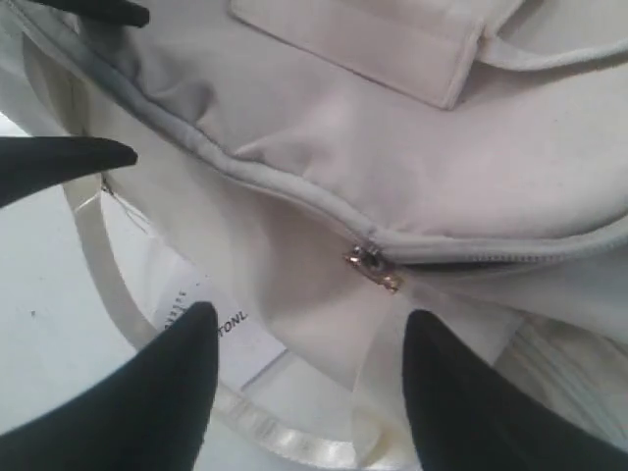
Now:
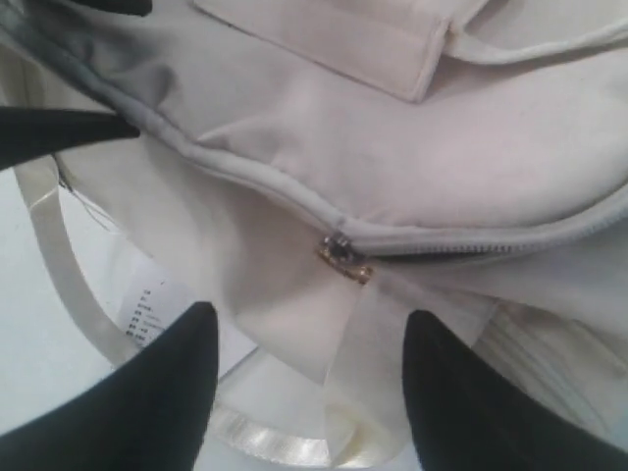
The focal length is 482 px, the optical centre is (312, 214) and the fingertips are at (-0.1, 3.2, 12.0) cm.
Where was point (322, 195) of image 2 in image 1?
[353, 206]
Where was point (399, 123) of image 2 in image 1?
[427, 132]
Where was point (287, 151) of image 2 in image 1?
[320, 162]
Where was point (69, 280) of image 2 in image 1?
[109, 280]
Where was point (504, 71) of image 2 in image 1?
[537, 77]
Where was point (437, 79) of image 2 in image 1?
[469, 86]
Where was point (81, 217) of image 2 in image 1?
[122, 220]
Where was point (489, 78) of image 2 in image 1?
[521, 85]
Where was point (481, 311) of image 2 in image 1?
[508, 322]
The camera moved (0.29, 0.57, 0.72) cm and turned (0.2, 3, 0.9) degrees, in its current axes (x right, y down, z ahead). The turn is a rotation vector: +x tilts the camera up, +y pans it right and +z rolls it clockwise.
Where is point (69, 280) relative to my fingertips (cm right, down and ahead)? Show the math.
Match in image 1: (109, 280)
Lens distortion: small, but there's too little parallax to triangulate reliably
Estimated depth ≈ 30.9 cm
Right of the camera ≈ -15.4 cm
Down from the camera ≈ 4.2 cm
From the fingertips = (right, down, depth) - fingertips = (-15.4, 4.2, 30.9) - (-0.1, 3.2, 12.0) = (-15.3, 1.0, 18.9) cm
If I closed now, would that point be between the fingertips? no
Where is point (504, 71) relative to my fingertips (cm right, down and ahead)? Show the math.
Match in image 1: (537, 77)
Lens distortion: small
Corrected for the turn = (537, 77) rotated by (-0.2, -3, -0.9) degrees = (505, 79)
Parallax in y = 79 - 71 = 8 px, too small to triangulate
Estimated depth ≈ 19.4 cm
Right of the camera = (x - centre x) × depth / focal length = (504 - 312) × 19.4 / 482 = 7.7 cm
Down from the camera = (y - centre y) × depth / focal length = (71 - 214) × 19.4 / 482 = -5.8 cm
From the fingertips = (right, down, depth) - fingertips = (7.7, -5.8, 19.4) - (-0.1, 3.2, 12.0) = (7.8, -9.0, 7.4) cm
If I closed now, would that point be between the fingertips? no
